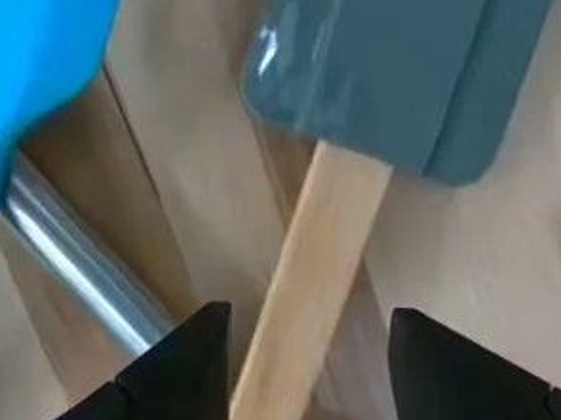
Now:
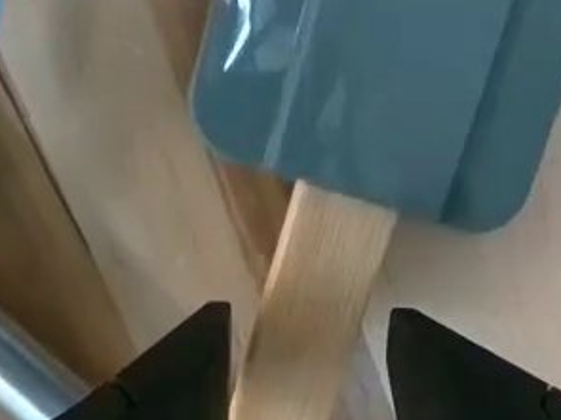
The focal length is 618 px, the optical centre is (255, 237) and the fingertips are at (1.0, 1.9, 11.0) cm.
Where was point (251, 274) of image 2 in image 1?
[280, 216]
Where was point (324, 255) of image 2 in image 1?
[335, 202]
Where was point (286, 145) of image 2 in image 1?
[311, 113]
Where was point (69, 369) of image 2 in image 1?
[143, 291]
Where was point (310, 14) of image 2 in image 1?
[329, 26]
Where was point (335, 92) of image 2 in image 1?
[347, 78]
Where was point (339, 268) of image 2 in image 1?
[346, 213]
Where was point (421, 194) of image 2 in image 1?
[411, 152]
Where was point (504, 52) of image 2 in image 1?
[476, 49]
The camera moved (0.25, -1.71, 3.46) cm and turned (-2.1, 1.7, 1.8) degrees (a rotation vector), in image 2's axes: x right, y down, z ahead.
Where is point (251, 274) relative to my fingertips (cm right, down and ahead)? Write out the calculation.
Match in image 1: (280, 216)
Lens distortion: small
With the camera's turn undone = (280, 216) rotated by (2.1, -1.7, -1.8) degrees = (261, 193)
Disparity in y = 193 − 274 = -81 px
Pixels from centre = 193 − 237 = -44 px
Depth = (focal length × move down − pixels from centre × move ahead) / disparity = (618 × (-1.71) − (-44) × 3.46) / (-81) = (-1056.78 − (-152.24)) / (-81) = -904.54 / (-81) = 11.2 cm
Right of the camera = (x − centre x) × depth / focal length = (251 − 255) × 11.2 / 618 = -0.1 cm
Down from the camera = (y − centre y) × depth / focal length = (274 − 237) × 11.2 / 618 = 0.7 cm
Offset = (right, down, depth) − fingertips = (-0.1, 0.7, 11.2) − (1.0, 1.9, 11.0) = (-1.1, -1.2, 0.2) cm
Would closing now pinch that exact spot? maybe
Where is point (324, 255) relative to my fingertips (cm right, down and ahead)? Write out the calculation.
Match in image 1: (335, 202)
Lens distortion: small
With the camera's turn undone = (335, 202) rotated by (2.1, -1.7, -1.8) degrees = (315, 177)
Disparity in y = 177 − 255 = -78 px
Pixels from centre = 177 − 237 = -60 px
Depth = (focal length × move down − pixels from centre × move ahead) / disparity = (618 × (-1.71) − (-60) × 3.46) / (-78) = (-1056.78 − (-207.6)) / (-78) = -849.18 / (-78) = 10.9 cm
Right of the camera = (x − centre x) × depth / focal length = (324 − 255) × 10.9 / 618 = 1.2 cm
Down from the camera = (y − centre y) × depth / focal length = (255 − 237) × 10.9 / 618 = 0.3 cm
Offset = (right, down, depth) − fingertips = (1.2, 0.3, 10.9) − (1.0, 1.9, 11.0) = (0.2, -1.6, -0.1) cm
Would closing now pinch that exact spot? maybe
